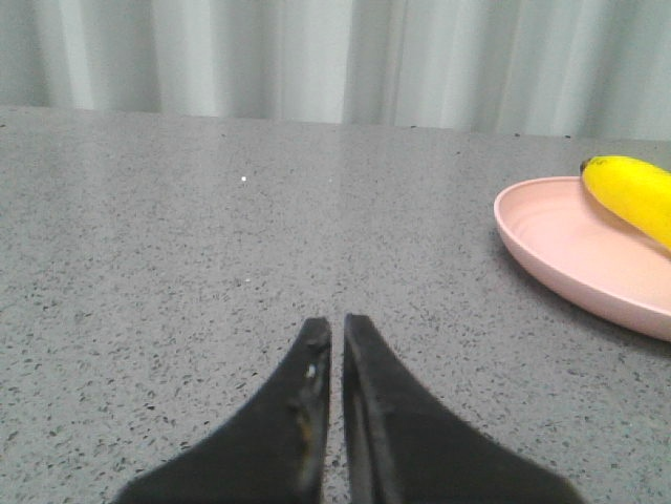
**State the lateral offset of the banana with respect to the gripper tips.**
203 millimetres right.

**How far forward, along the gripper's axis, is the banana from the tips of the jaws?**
Something like 241 millimetres.

